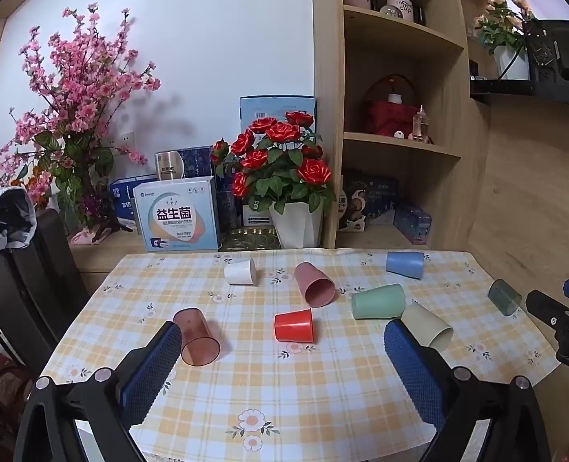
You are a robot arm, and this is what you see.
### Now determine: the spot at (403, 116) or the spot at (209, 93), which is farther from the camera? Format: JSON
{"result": "spot at (209, 93)"}

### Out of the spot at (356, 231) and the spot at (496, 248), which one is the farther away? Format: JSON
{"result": "spot at (356, 231)"}

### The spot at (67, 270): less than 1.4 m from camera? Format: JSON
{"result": true}

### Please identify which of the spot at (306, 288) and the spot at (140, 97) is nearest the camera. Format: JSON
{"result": "spot at (306, 288)"}

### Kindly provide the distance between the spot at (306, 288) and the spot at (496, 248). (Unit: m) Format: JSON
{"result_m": 0.658}

